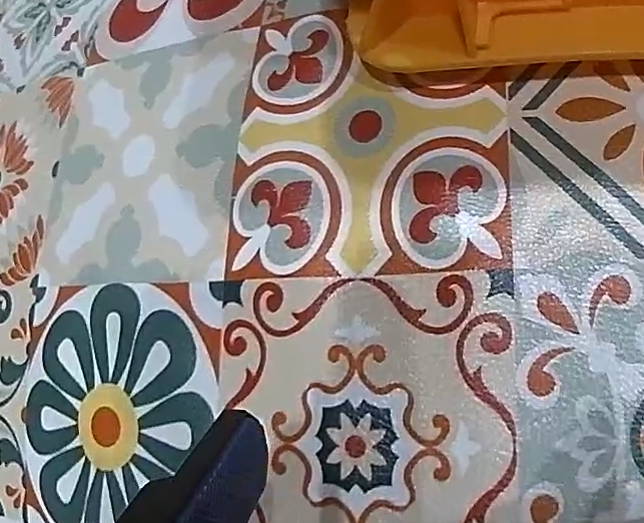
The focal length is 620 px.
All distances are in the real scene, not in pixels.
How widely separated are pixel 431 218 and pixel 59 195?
0.157m

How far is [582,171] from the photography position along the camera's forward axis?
0.555 ft

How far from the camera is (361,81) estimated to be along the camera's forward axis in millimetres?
204

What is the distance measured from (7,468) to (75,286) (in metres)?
0.081

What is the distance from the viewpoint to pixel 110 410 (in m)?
0.205

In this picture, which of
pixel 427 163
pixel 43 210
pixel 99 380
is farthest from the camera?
pixel 43 210

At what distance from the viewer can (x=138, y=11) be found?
0.849 feet

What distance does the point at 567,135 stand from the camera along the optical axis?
0.174m

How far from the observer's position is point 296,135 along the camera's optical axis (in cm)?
20.7

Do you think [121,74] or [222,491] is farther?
[121,74]

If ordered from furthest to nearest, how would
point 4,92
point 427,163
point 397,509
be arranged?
1. point 4,92
2. point 427,163
3. point 397,509

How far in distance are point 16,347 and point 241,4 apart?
6.47 inches

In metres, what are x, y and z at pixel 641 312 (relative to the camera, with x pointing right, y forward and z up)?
(0.087, 0.153, -0.015)

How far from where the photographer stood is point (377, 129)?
197 millimetres

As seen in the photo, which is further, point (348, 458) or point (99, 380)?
point (99, 380)

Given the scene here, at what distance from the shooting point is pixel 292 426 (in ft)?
0.593

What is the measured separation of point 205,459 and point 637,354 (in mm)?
117

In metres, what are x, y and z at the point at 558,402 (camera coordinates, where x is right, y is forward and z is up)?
(0.063, 0.155, -0.039)

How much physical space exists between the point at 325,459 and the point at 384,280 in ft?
0.183

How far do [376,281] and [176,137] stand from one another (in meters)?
0.099

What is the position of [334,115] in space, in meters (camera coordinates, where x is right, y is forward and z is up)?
(0.003, 0.204, 0.049)

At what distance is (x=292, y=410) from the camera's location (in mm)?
182
